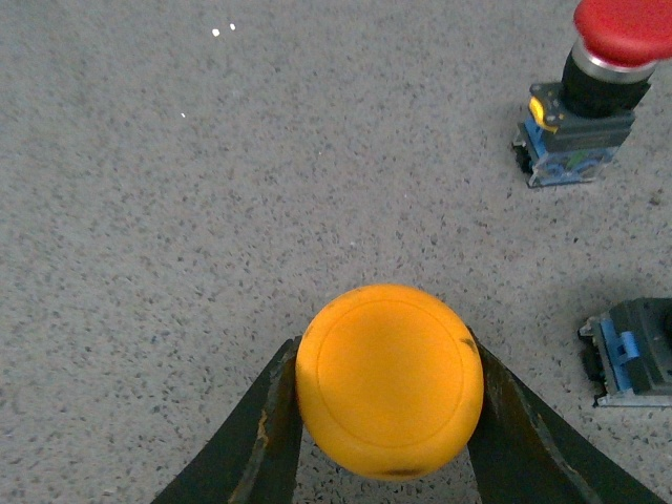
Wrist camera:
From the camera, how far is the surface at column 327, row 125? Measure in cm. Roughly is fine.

23

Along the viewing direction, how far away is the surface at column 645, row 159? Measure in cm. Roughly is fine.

20

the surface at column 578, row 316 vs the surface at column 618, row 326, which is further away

surface at column 578, row 316

